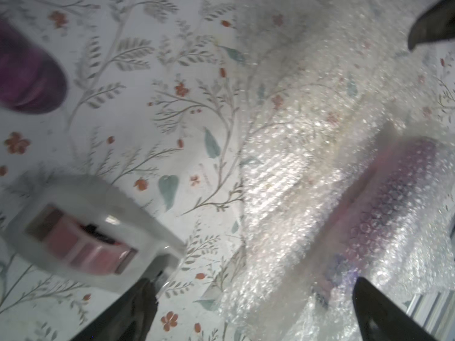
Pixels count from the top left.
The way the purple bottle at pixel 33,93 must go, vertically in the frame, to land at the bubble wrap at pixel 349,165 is down.
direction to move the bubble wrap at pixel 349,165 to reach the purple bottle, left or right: left
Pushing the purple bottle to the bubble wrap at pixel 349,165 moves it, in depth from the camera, farther
